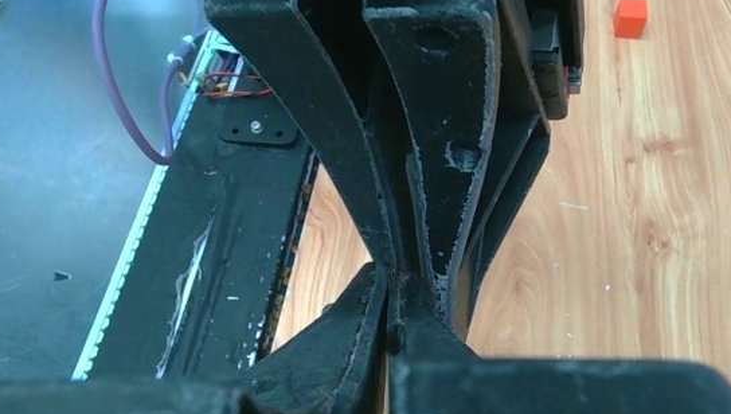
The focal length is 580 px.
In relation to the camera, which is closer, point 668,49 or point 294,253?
point 294,253

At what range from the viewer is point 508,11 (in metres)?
0.10

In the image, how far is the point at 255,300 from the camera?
0.44 m

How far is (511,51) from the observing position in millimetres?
117

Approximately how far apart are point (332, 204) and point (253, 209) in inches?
2.57

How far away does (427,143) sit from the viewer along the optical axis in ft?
0.41

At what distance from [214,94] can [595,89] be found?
34.8 cm

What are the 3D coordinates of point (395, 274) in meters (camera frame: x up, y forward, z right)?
(-0.016, 0.138, 0.008)

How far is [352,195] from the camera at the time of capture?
0.15m

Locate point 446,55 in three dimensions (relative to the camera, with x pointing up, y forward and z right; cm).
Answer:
(2.7, 10.1, 1.5)

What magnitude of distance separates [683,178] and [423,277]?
0.38m

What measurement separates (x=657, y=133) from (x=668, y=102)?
0.04m

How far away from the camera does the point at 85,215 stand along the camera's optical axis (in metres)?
0.50

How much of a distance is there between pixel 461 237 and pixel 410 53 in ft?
0.18

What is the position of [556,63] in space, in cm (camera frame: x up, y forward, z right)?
(3.4, 13.5, 4.6)

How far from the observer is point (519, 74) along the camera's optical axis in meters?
0.13

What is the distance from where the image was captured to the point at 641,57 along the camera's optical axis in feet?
1.68

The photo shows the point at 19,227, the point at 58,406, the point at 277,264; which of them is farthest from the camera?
the point at 19,227

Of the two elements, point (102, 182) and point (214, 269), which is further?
point (102, 182)

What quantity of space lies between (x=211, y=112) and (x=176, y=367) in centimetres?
23.2

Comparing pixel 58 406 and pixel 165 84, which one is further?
pixel 165 84

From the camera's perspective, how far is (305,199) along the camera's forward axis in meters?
0.48

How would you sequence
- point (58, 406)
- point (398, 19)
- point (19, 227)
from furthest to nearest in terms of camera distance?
point (19, 227)
point (398, 19)
point (58, 406)
